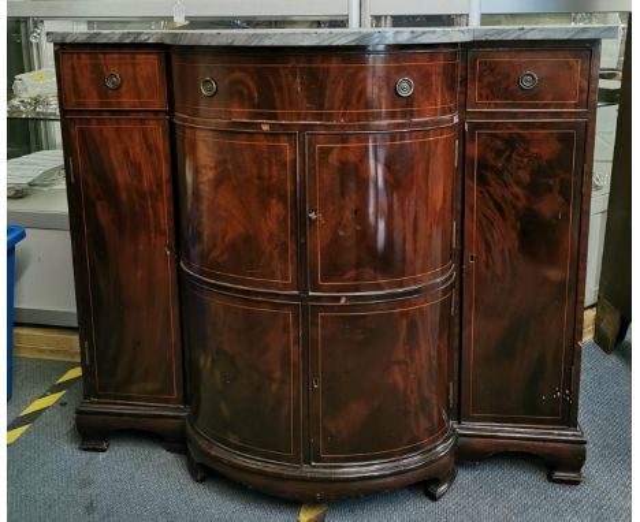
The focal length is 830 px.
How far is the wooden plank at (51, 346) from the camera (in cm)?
303.5
